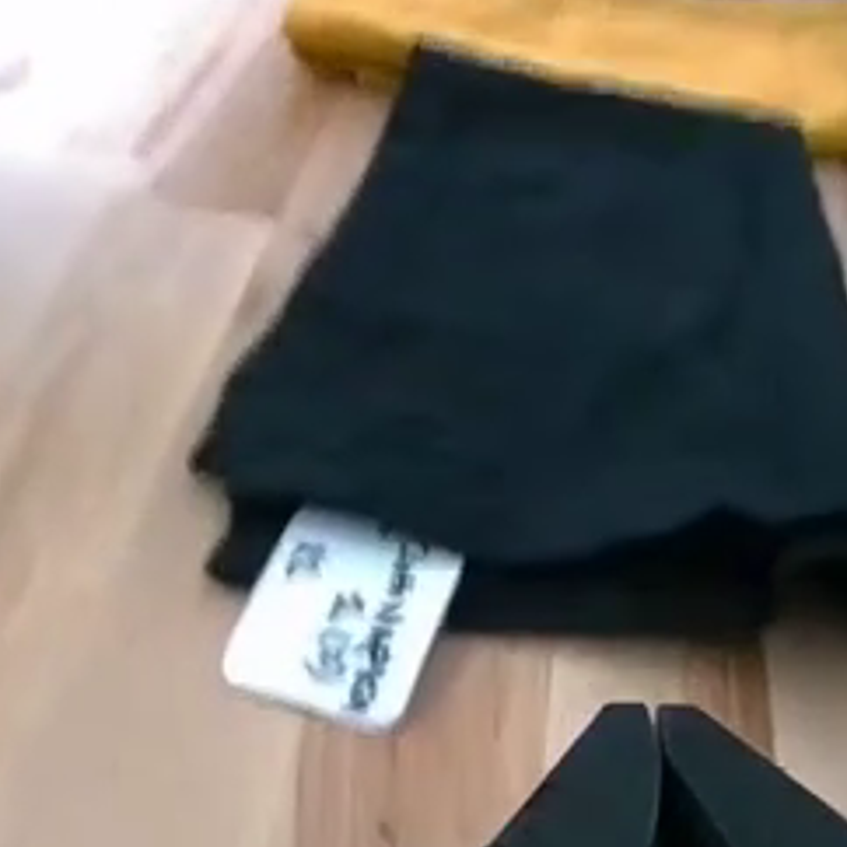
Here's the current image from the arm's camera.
Does the white tag at (355, 589) measure less than 48 mm from side to side? Format: JSON
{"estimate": true}
the black cloth at (554, 379) or the white tag at (355, 589) nearer to camera
Format: JSON
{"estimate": "white tag"}
